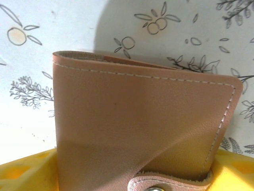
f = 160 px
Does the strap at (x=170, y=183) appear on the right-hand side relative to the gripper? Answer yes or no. Yes.
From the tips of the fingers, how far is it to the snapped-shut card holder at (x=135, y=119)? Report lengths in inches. 1.6 in.
